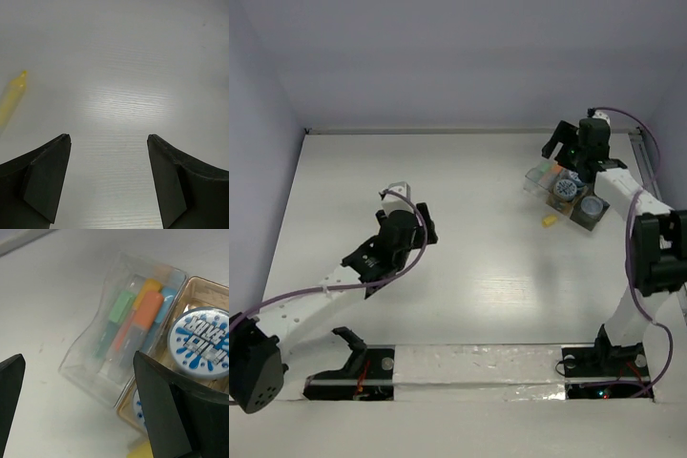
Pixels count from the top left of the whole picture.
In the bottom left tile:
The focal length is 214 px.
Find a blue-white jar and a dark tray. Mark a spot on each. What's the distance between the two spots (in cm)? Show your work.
Blue-white jar: at (208, 341), depth ≈ 18.1 cm
Dark tray: at (214, 288), depth ≈ 19.1 cm
Gap across the image ≈ 4.9 cm
Depth gap = 19.1 − 18.1 = 1.0 cm
Straight-line distance = √(gap across the image² + depth gap²) = √(4.9² + 1.0²) = 5.0 cm
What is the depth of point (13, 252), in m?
0.389
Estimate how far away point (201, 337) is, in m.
0.184
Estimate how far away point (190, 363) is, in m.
0.186
